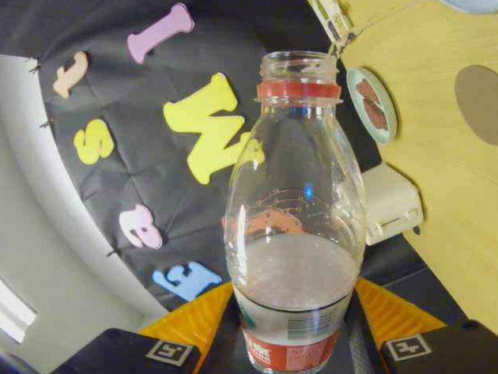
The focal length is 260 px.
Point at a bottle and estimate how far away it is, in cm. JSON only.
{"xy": [297, 196], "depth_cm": 8.5}
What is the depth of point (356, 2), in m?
0.349
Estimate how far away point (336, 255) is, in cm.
9.0
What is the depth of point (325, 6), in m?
0.424
